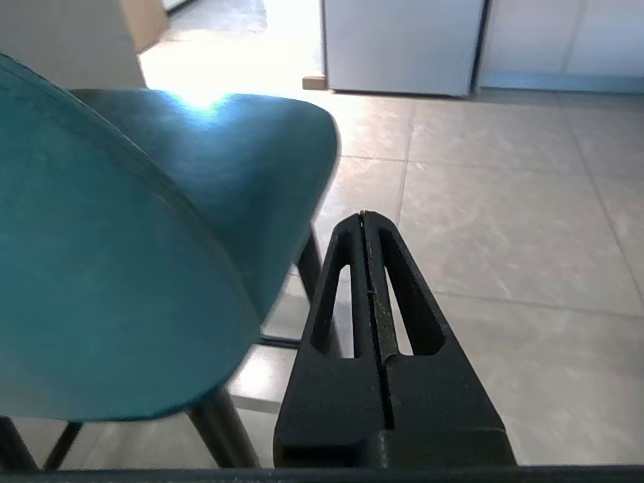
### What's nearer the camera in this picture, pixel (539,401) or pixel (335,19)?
pixel (539,401)

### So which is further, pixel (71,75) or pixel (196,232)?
pixel (71,75)

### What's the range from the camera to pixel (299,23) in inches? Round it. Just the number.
73

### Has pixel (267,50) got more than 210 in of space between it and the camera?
no

